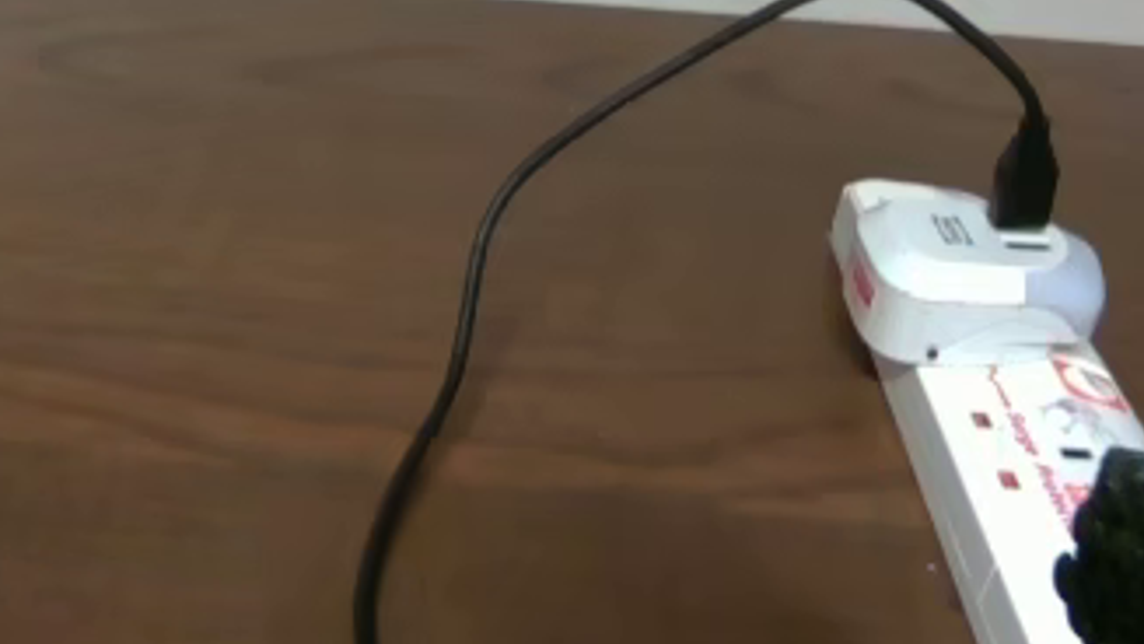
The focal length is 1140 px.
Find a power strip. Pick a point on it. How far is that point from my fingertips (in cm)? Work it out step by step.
Where the fingertips would meet: pixel (473, 583), depth ≈ 9.5 cm
Power strip: pixel (970, 299), depth ≈ 31.9 cm
Forward = object depth - fingertip depth = 31.9 - 9.5 = 22.4 cm
Right of the fingertips ≈ 14.0 cm
Down from the fingertips ≈ 0.3 cm
Straight-line distance = sqrt(forward^2 + right^2 + down^2) = sqrt(22.4^2 + 14.0^2 + 0.3^2) = 26.4 cm
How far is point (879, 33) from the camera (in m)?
0.595
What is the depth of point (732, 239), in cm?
42.7
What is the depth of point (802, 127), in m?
0.505
